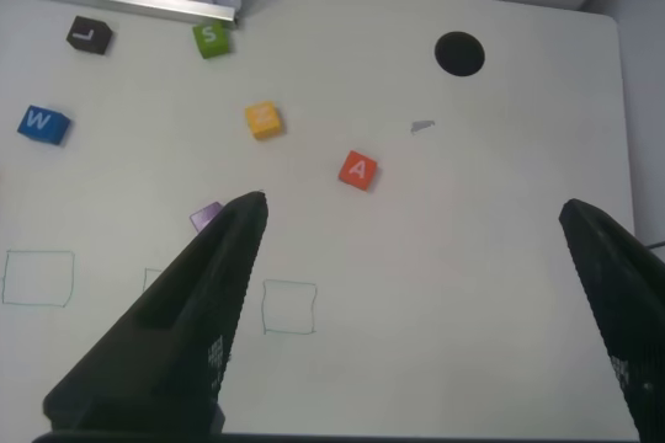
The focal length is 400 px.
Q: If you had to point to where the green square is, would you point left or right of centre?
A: Left.
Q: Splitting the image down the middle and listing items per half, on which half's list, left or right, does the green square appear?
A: Left.
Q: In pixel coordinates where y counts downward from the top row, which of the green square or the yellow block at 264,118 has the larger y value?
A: The yellow block.
